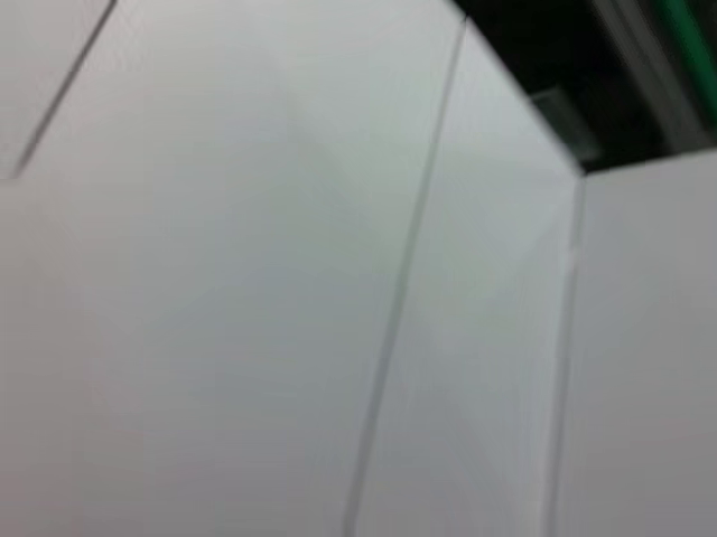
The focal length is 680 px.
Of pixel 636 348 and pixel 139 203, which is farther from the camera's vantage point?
pixel 636 348

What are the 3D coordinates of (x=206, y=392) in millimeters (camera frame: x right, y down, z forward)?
(-119, 99, 563)

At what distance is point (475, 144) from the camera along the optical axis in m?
0.940

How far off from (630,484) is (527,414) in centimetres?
15.2

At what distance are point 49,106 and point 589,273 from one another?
32.60 inches

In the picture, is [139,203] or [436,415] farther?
[436,415]

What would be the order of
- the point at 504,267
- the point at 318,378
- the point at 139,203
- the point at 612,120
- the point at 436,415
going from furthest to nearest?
the point at 612,120, the point at 504,267, the point at 436,415, the point at 318,378, the point at 139,203

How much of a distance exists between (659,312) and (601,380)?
0.416ft

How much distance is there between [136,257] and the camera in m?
0.541

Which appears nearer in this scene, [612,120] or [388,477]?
[388,477]

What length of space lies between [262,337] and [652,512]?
0.569 metres

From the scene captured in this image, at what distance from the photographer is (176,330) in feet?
1.818

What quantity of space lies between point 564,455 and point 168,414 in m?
0.625

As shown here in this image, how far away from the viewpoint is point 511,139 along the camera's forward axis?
1.025m

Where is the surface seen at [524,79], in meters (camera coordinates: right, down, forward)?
(0.739, -0.825, 2.937)

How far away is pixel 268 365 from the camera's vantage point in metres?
0.614

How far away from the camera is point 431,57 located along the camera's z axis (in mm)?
886

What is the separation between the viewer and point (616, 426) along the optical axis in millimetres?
933

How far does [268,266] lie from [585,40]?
8.561 feet

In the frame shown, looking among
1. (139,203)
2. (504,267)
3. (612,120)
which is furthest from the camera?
(612,120)

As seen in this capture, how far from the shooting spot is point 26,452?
17.97 inches

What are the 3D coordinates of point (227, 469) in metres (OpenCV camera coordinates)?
(-0.102, 0.162, 0.563)

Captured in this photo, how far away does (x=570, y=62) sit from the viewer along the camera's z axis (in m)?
2.839
